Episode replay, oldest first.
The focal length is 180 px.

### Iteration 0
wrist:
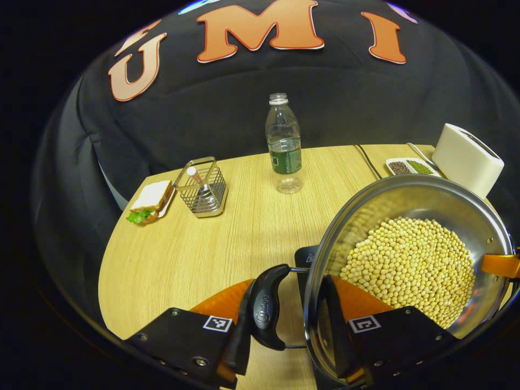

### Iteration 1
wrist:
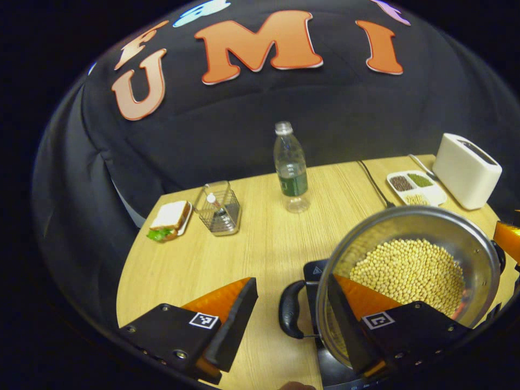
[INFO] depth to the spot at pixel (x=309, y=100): 36 cm.
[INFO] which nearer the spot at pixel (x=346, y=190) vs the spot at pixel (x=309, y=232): The spot at pixel (x=309, y=232).
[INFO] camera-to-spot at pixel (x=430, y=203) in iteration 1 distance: 24 cm.
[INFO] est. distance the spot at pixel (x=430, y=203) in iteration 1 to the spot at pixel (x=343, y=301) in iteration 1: 37 cm.
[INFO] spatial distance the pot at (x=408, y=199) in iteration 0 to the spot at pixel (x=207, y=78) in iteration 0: 52 cm.
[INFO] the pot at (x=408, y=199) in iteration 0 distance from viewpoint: 15 cm.
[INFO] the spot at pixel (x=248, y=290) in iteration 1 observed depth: 12 cm.
